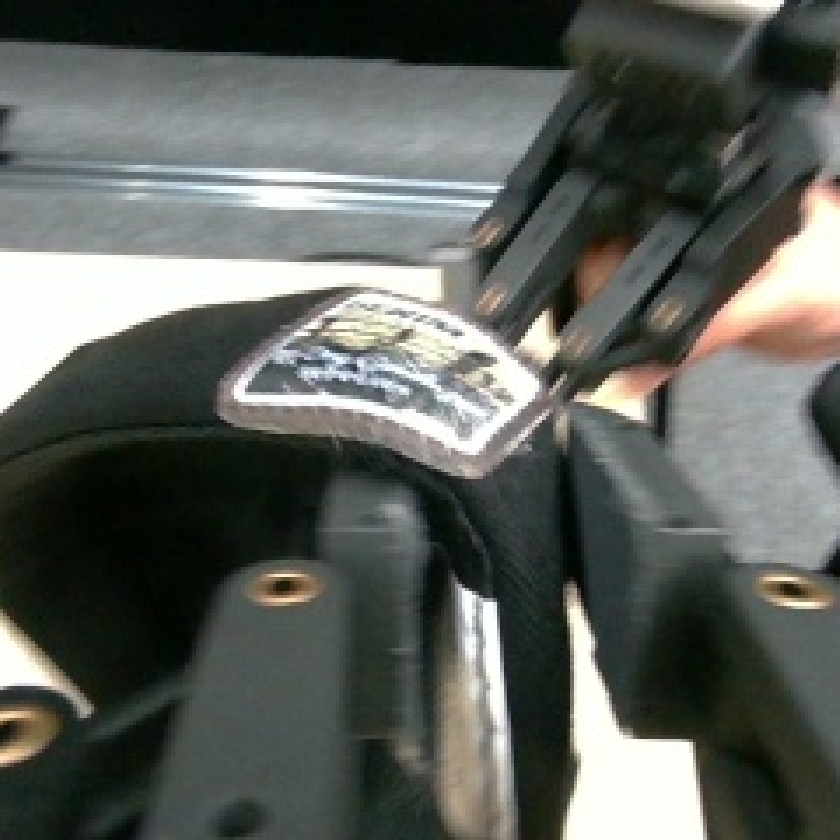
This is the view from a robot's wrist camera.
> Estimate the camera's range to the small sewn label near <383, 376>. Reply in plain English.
9.0 cm or so.
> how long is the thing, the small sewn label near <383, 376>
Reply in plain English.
I'd guess 3.6 cm.
